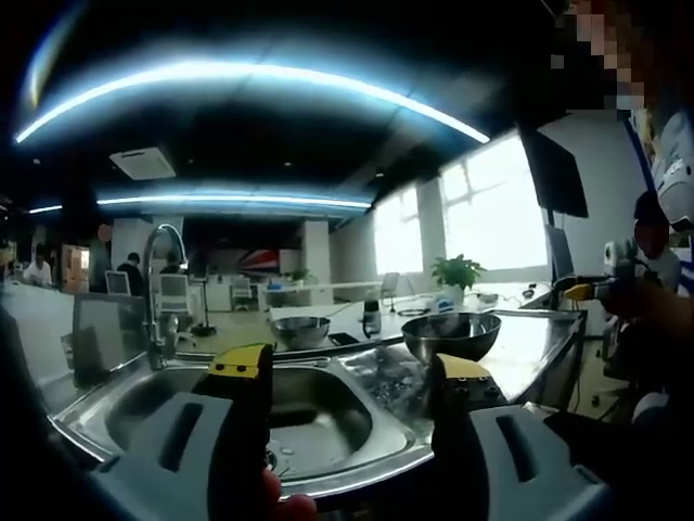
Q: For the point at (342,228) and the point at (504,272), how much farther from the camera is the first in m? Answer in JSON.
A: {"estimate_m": 4.11}
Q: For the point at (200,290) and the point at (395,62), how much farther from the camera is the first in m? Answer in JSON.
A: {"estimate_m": 1.90}
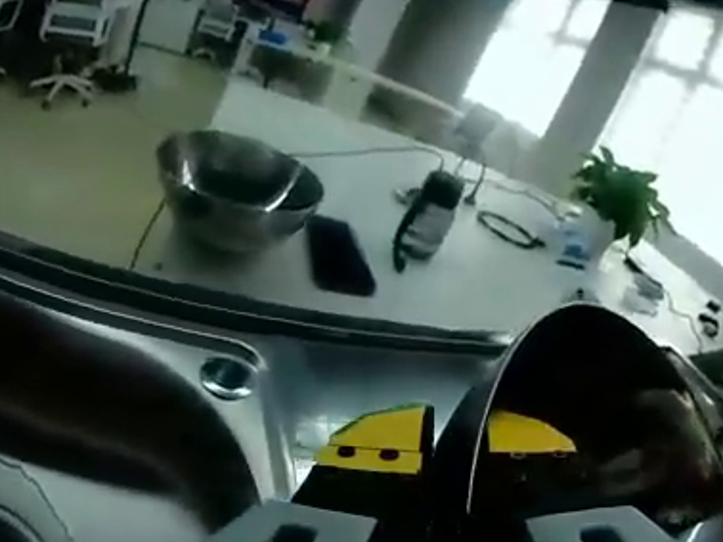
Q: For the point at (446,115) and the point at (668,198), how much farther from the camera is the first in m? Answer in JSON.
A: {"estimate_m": 1.47}
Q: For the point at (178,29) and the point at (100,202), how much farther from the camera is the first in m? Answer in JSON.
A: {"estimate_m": 2.46}
